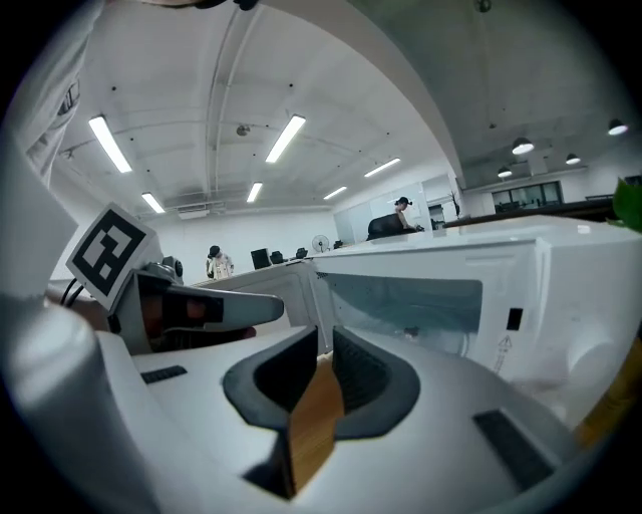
How far from the camera would you say the spot at (452, 211) is (m)? Number only.

3.41

Of the spot at (240, 194) and the spot at (293, 251), is the latter farther from the camera? Reply YES or NO.

YES

What's the depth of the spot at (432, 297) in this frame (m)? Number only.

0.35

Tell me how far into the scene the spot at (203, 306) sits, measured from the camera. [m] Number only.

0.09

Tell me how far into the scene the spot at (213, 173) sits, measured from the camera. [m] Number only.

2.78

Looking at this photo, what's the depth of the spot at (414, 361) (m)? Number only.

0.05

